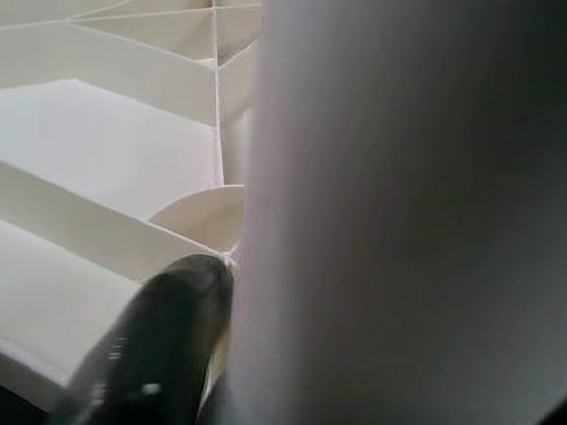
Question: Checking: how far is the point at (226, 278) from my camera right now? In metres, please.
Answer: 0.076 m

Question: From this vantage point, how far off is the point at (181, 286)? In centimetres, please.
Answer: 7.3 cm

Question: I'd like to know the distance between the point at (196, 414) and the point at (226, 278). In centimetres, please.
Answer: 2.2 cm

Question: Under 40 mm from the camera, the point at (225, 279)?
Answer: no

